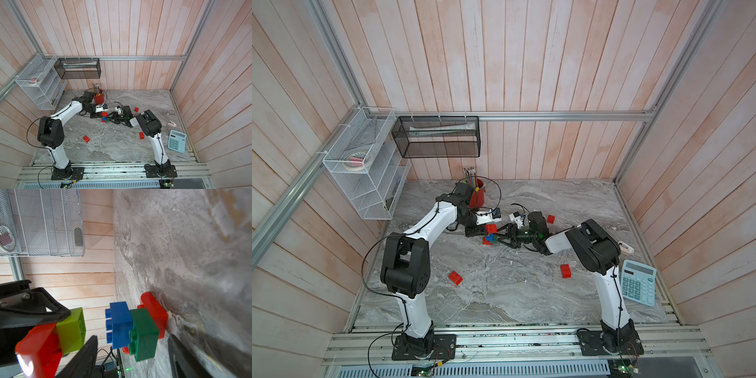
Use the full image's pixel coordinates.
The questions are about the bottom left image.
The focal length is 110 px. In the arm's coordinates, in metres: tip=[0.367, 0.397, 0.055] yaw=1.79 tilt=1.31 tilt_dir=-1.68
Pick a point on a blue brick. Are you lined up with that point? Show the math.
Blue brick: at (118, 325)
Spot straight below the gripper: (134, 341)
Gap right in the image ≈ -0.006 m
Gap up in the image ≈ 0.013 m
Image right, in the arm's axes = (cos(yaw), sin(yaw)) = (cos(1.79), sin(1.79)) = (-0.217, 0.976)
Image up, in the arm's axes = (-sin(yaw), cos(yaw)) = (-0.976, -0.217)
Move = gap right × image right + gap up × image up = -0.006 × (-0.217, 0.976) + 0.013 × (-0.976, -0.217) = (-0.011, -0.009) m
New position = tip + move = (0.367, 0.397) + (-0.011, -0.009) = (0.356, 0.388) m
Length of the move = √((-0.011)² + (-0.009)²) = 0.014 m
Lined up (within 0.02 m)? 0.014 < 0.02, so yes
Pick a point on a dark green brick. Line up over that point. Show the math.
Dark green brick: at (143, 335)
Spot straight below the gripper: (134, 341)
Gap right in the image ≈ 0.008 m
Gap up in the image ≈ 0.010 m
Image right, in the arm's axes = (cos(yaw), sin(yaw)) = (cos(1.79), sin(1.79)) = (-0.217, 0.976)
Image up, in the arm's axes = (-sin(yaw), cos(yaw)) = (-0.976, -0.217)
Move = gap right × image right + gap up × image up = 0.008 × (-0.217, 0.976) + 0.010 × (-0.976, -0.217) = (-0.011, 0.006) m
New position = tip + move = (0.367, 0.397) + (-0.011, 0.006) = (0.356, 0.403) m
Length of the move = √((-0.011)² + 0.006²) = 0.013 m
Lined up before the move (within 0.02 m)? 0.013 < 0.02, so yes
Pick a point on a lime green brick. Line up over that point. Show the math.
Lime green brick: at (72, 330)
Spot straight below the gripper: (134, 341)
Gap right in the image ≈ -0.019 m
Gap up in the image ≈ 0.007 m
Image right, in the arm's axes = (cos(yaw), sin(yaw)) = (cos(1.79), sin(1.79)) = (-0.217, 0.976)
Image up, in the arm's axes = (-sin(yaw), cos(yaw)) = (-0.976, -0.217)
Move = gap right × image right + gap up × image up = -0.019 × (-0.217, 0.976) + 0.007 × (-0.976, -0.217) = (-0.003, -0.020) m
New position = tip + move = (0.367, 0.397) + (-0.003, -0.020) = (0.364, 0.377) m
Length of the move = √((-0.003)² + (-0.020)²) = 0.02022 m
Lined up before the move (within 0.02 m)? 0.02022 ≥ 0.02, so no
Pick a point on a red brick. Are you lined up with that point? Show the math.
Red brick: at (154, 311)
Spot straight below the gripper: (134, 341)
Gap right in the image ≈ -0.016 m, after correcting for the viewing angle (in raw pixels, the point is right of the landing spot)
Gap up in the image ≈ 0.016 m
Image right, in the arm's axes = (cos(yaw), sin(yaw)) = (cos(1.79), sin(1.79)) = (-0.217, 0.976)
Image up, in the arm's axes = (-sin(yaw), cos(yaw)) = (-0.976, -0.217)
Move = gap right × image right + gap up × image up = -0.016 × (-0.217, 0.976) + 0.016 × (-0.976, -0.217) = (-0.012, -0.019) m
New position = tip + move = (0.367, 0.397) + (-0.012, -0.019) = (0.355, 0.378) m
Length of the move = √((-0.012)² + (-0.019)²) = 0.022 m
Lined up (within 0.02 m)? 0.022 ≥ 0.02, so no
